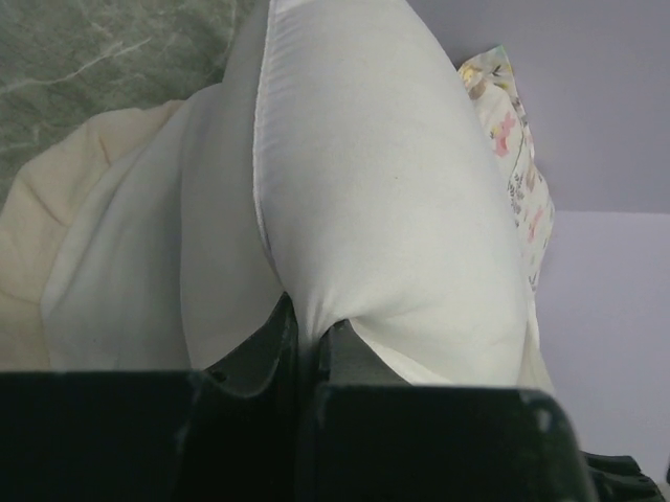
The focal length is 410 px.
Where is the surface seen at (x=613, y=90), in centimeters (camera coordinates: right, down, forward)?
(40.3, -23.5, 58.2)

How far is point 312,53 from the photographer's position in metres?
0.162

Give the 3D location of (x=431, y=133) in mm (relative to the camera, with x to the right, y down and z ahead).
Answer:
(39, -48, 161)

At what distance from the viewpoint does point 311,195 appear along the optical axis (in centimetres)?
13.6

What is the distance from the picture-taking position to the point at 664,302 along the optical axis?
77.1 cm

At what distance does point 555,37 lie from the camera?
0.530m

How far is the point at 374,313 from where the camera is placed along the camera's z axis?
130 millimetres

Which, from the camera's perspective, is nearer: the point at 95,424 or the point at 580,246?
the point at 95,424

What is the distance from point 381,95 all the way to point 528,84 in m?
0.576

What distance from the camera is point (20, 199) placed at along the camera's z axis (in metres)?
0.234

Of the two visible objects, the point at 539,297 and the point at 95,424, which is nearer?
the point at 95,424

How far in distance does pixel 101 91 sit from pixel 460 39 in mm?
490

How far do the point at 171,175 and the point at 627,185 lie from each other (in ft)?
2.803

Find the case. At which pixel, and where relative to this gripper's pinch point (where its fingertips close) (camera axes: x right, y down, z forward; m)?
(115, 282), offset (-0.123, 0.000, 0.091)

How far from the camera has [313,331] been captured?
0.106m

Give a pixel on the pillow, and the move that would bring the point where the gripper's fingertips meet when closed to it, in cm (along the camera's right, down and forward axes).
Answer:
(387, 209), offset (2.4, -3.3, -1.1)

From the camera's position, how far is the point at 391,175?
0.473 feet

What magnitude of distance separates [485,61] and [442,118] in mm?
505

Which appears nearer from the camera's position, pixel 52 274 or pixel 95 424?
pixel 95 424
